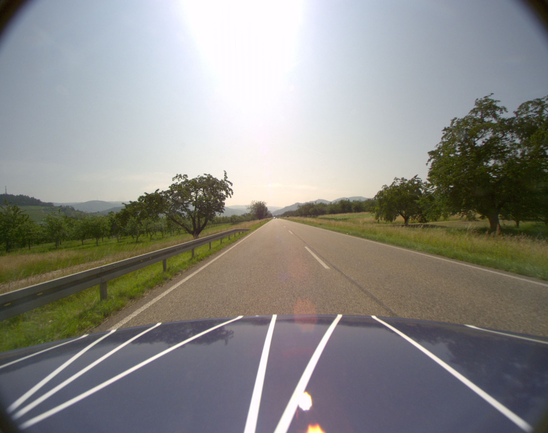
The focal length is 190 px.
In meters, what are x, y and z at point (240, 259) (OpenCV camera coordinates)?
(-1.43, 1.67, 7.92)

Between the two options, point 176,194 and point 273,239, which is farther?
point 176,194

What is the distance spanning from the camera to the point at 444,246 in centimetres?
904

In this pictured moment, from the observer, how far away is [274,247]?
10.7m

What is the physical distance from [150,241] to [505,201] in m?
42.2

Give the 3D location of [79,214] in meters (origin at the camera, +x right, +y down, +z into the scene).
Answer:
(-69.59, -1.34, 68.45)

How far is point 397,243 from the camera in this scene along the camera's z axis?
10.2 metres

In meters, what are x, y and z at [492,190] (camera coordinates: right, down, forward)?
(16.53, -2.16, 14.66)

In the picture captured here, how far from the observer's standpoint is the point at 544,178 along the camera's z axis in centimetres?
1441

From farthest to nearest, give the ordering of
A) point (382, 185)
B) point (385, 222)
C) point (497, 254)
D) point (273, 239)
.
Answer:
point (385, 222) > point (382, 185) > point (273, 239) > point (497, 254)

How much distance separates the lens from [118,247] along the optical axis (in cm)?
2425

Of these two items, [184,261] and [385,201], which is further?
[385,201]

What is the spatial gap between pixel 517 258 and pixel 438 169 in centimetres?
1652

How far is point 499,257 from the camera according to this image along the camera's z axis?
6.85 m

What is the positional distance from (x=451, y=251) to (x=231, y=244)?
11.2 m

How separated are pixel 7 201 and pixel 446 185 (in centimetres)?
6045

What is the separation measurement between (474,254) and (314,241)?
286 inches

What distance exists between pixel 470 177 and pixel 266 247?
19319mm

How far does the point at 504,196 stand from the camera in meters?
16.7

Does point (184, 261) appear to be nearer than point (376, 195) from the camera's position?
Yes

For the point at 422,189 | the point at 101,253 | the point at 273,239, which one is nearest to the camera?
the point at 273,239

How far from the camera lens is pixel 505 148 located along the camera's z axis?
17799mm

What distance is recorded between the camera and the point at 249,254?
8888mm
